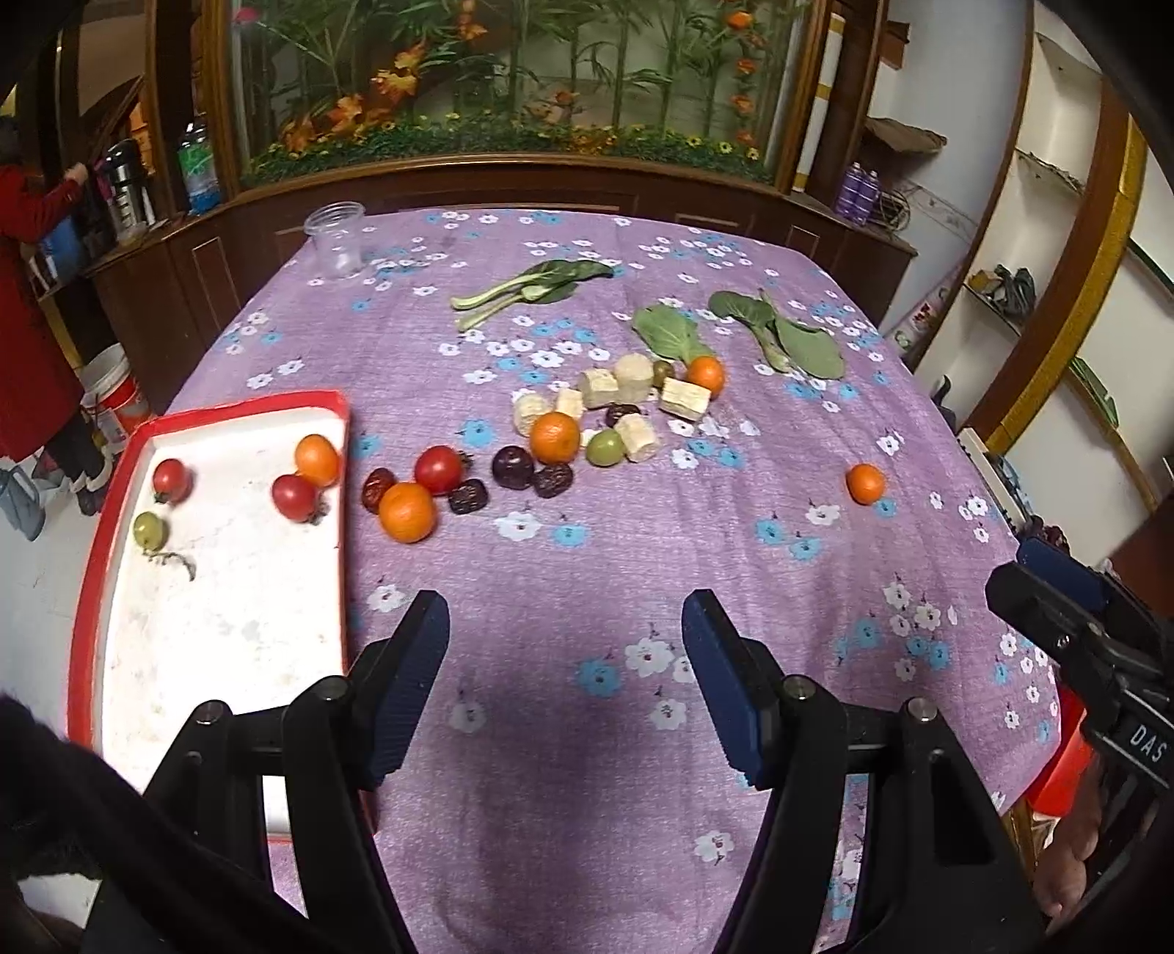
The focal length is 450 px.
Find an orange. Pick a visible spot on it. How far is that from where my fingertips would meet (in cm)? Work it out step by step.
Where the fingertips would meet: pixel (563, 598), depth ≈ 13.1 cm
Orange: pixel (405, 508), depth ≈ 24.9 cm
Forward = object depth - fingertip depth = 24.9 - 13.1 = 11.8 cm
Right of the fingertips ≈ -9.1 cm
Down from the fingertips ≈ -1.9 cm
Distance = √(forward² + right² + down²) = √(11.8² + (-9.1)² + (-1.9)²) = 15.0 cm
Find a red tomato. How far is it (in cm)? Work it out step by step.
Position in the image: (438, 468)
Edge pixels: (422, 453), (456, 486)
Span in the image = √((456 - 422)² + (486 - 453)²) = 47 px
Physical span ≈ 3.0 cm
Distance = focal length · physical span / span in the image = 450 · 3.0 / 47 = 28.7 cm
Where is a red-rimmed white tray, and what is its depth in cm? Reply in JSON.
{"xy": [246, 634], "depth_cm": 20.6}
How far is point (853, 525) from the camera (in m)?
0.301
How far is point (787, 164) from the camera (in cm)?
110.3
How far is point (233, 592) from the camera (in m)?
0.220
